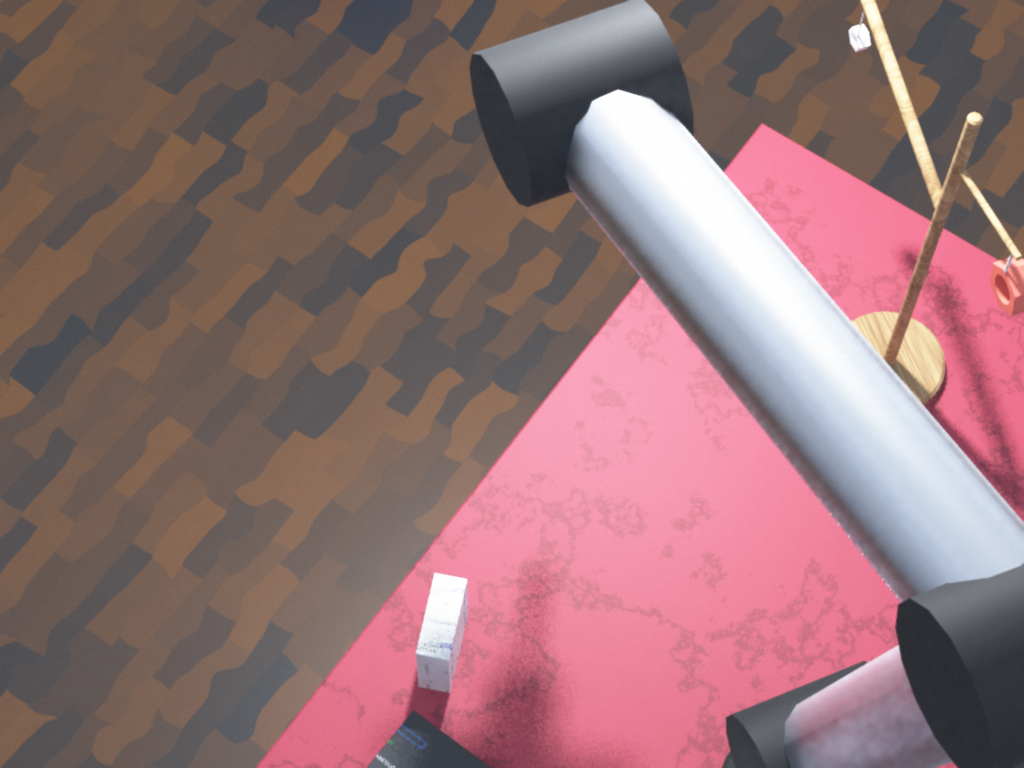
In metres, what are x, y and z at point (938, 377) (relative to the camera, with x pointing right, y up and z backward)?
(0.394, 0.006, -2.006)

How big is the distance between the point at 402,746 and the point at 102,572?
901 millimetres

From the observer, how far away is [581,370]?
202.2 cm

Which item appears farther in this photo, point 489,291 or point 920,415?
point 489,291

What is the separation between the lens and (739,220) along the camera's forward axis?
4.346 ft

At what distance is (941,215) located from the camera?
1.77m

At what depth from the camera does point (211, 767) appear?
252.3 cm

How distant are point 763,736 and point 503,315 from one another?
1.22 m

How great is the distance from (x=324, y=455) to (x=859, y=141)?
2.765 ft

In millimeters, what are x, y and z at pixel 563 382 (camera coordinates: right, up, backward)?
(48, 1, -2016)

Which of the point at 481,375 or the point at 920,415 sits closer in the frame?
the point at 920,415

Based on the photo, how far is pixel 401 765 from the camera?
1.82m

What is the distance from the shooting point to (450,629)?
5.956 ft

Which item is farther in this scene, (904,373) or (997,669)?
(904,373)

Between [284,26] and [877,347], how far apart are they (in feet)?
4.14

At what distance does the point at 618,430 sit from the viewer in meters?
1.99

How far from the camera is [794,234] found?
82.28 inches
